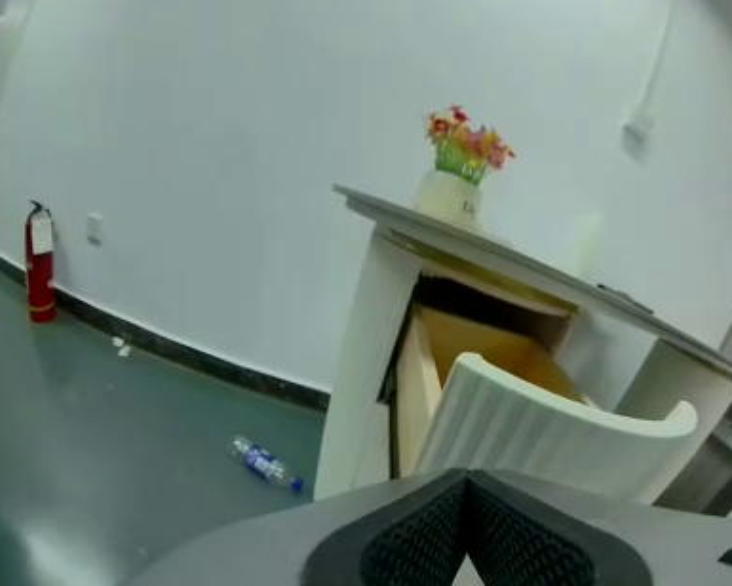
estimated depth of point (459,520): 8.2 cm
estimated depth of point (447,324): 39.9 cm
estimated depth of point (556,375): 32.1 cm
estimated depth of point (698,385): 37.1 cm
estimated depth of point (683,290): 68.1 cm
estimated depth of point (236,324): 100.9 cm
